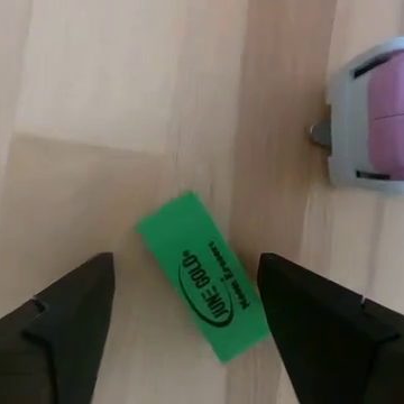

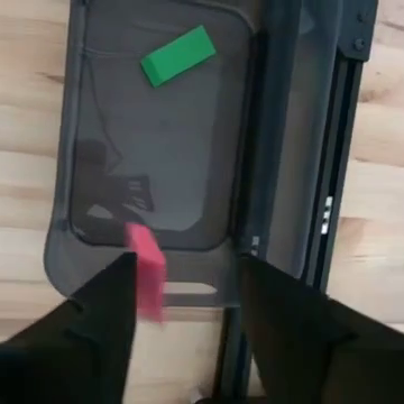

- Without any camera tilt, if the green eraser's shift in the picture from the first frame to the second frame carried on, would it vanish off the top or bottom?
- Top.
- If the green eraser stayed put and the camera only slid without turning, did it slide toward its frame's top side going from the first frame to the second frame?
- No.
